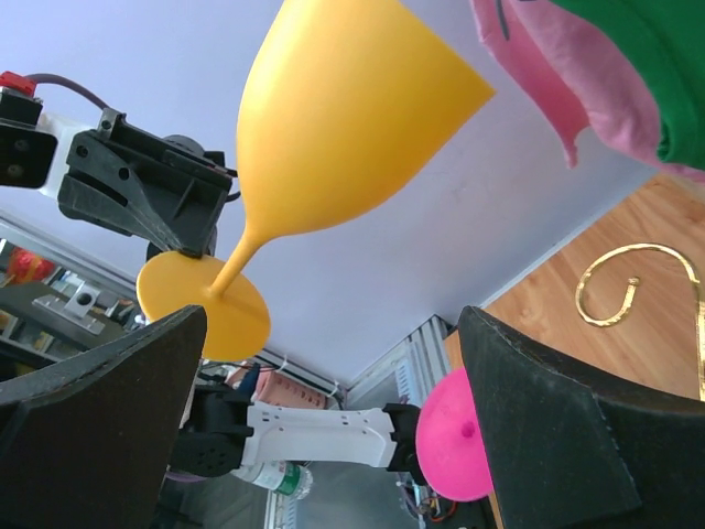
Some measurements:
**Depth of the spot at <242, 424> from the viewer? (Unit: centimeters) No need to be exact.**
The camera is separated from the spot at <242, 424> by 52 cm.

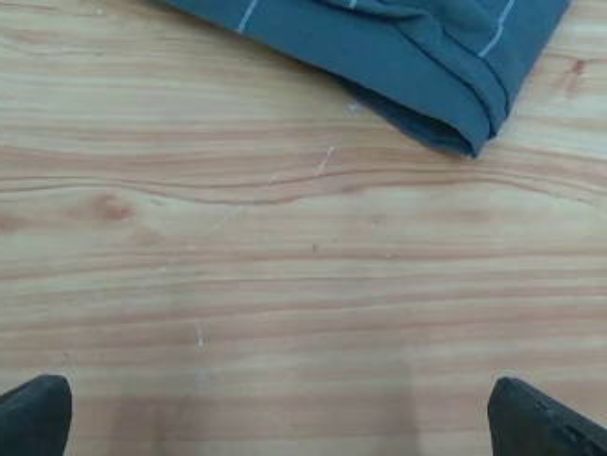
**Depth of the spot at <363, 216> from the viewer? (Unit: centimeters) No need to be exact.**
The camera is separated from the spot at <363, 216> by 22 cm.

